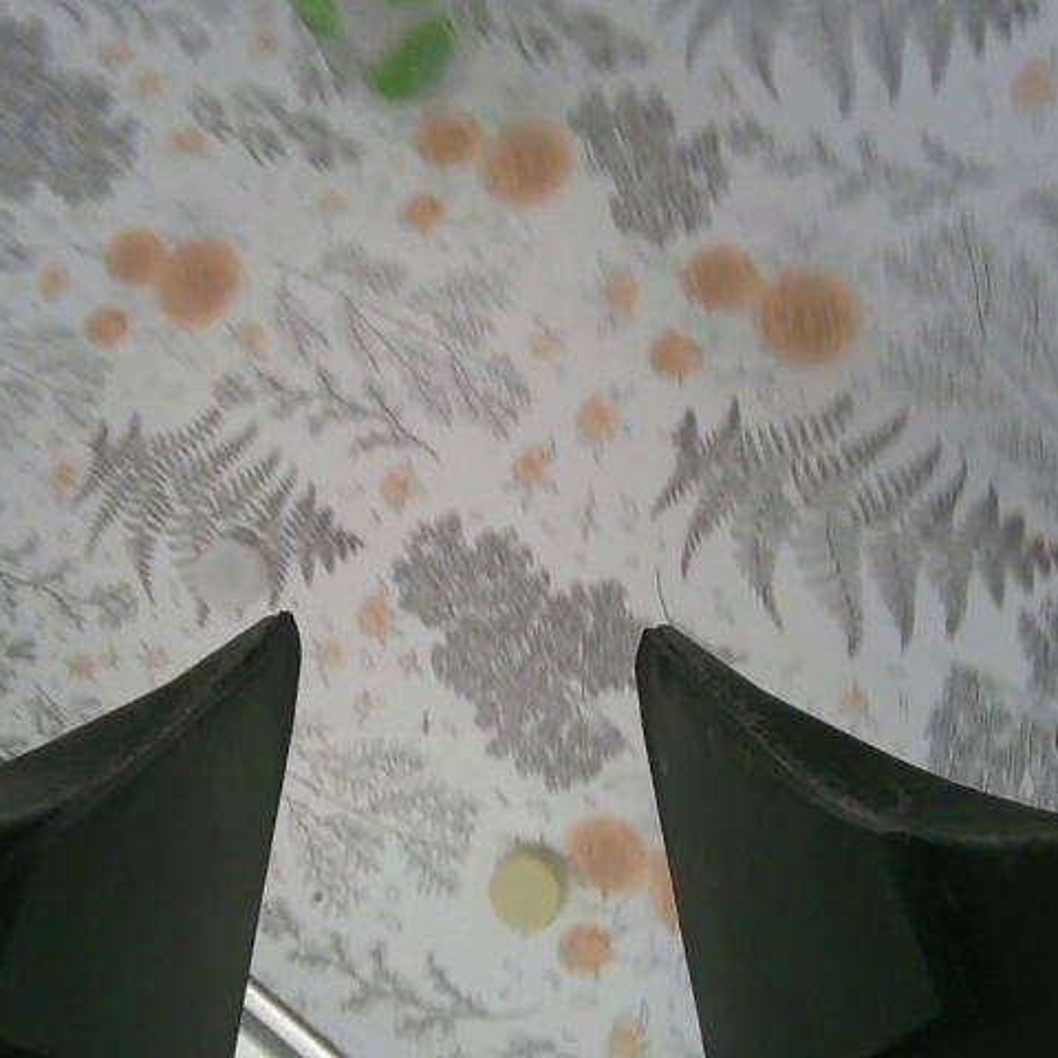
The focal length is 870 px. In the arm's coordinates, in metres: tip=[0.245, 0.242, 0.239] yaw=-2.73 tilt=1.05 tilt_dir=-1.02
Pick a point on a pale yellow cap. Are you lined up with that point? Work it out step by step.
Pale yellow cap: pixel (527, 887)
Where the gripper would land if it went straight down: (605, 654)
Error right in the picture ≈ -0.034 m
Error up in the picture ≈ -0.096 m
Picture right, in the arm's axes = (cos(yaw), sin(yaw)) = (cos(-2.73), sin(-2.73)) = (-0.916, -0.400)
Picture up, in the arm's axes = (-sin(yaw), cos(yaw)) = (0.400, -0.916)
Move = error right * picture right + error up * picture up = -0.034 * (-0.916, -0.400) + (-0.096) * (0.400, -0.916) = (-0.007, 0.102) m
Goal = tip + move = (0.245, 0.242) + (-0.007, 0.102) = (0.238, 0.344) m
Distance to move = sqrt((-0.007)^2 + 0.102^2) = 0.102 m
Lined up (within 0.02 m)? 0.102 >= 0.02, so no
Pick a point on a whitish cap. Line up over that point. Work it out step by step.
Whitish cap: pixel (230, 576)
Where the gripper would land if it went straight down: (605, 654)
Error right in the picture ≈ -0.176 m
Error up in the picture ≈ 0.037 m
Picture right, in the arm's axes = (cos(yaw), sin(yaw)) = (cos(-2.73), sin(-2.73)) = (-0.916, -0.400)
Picture up, in the arm's axes = (-sin(yaw), cos(yaw)) = (0.400, -0.916)
Move = error right * picture right + error up * picture up = -0.176 * (-0.916, -0.400) + 0.037 * (0.400, -0.916) = (0.176, 0.037) m
Goal = tip + move = (0.245, 0.242) + (0.176, 0.037) = (0.421, 0.279) m
Distance to move = sqrt(0.176^2 + 0.037^2) = 0.180 m
Already lined up (within 0.02 m)? 0.180 >= 0.02, so no
